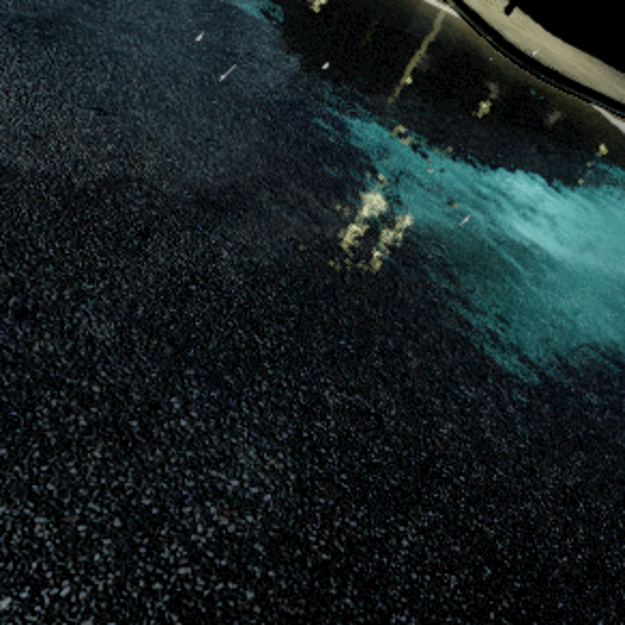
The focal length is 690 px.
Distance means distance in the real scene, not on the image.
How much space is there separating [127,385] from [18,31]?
3544mm

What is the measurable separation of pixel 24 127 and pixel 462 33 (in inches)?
489

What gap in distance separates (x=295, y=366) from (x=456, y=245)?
2689mm

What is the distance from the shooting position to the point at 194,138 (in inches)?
219

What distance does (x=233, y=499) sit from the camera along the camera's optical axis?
3299 mm

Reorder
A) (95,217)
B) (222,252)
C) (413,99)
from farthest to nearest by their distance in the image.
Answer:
(413,99) → (222,252) → (95,217)

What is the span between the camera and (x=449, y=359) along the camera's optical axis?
4802mm

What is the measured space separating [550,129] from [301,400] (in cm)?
955

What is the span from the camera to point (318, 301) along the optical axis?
465cm

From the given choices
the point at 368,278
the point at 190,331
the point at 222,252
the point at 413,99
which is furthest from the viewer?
the point at 413,99

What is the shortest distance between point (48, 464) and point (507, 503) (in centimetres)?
238

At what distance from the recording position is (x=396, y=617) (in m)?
3.18

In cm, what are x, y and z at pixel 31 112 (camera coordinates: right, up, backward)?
(-181, 135, -485)

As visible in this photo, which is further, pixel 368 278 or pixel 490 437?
pixel 368 278

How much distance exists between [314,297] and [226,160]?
1.55 meters

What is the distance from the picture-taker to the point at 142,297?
13.1 ft

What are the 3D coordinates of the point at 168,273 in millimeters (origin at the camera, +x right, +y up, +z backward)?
(-794, 252, -4232)

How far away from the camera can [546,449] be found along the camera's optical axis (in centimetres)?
451

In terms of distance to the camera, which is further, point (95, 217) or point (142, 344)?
point (95, 217)

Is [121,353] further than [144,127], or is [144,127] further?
[144,127]

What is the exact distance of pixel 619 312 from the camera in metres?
6.75

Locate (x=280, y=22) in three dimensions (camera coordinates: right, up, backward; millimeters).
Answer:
(-406, 3830, -8861)

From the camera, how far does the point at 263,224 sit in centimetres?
505
